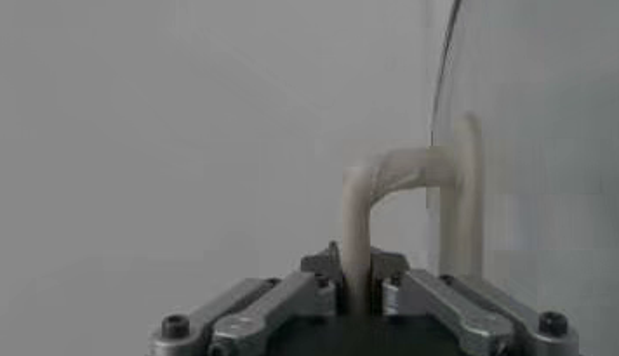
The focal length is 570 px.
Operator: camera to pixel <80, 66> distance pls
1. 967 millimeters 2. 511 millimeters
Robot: 2.
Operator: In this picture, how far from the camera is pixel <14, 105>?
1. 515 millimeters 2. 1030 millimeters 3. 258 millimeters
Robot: 1.
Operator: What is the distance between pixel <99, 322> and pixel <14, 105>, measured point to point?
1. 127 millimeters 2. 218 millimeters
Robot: 2.
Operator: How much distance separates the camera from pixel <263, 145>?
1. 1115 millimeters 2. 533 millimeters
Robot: 2.
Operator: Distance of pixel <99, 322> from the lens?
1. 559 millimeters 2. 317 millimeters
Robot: 1.
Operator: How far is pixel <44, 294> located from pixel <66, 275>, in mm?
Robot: 29 millimeters
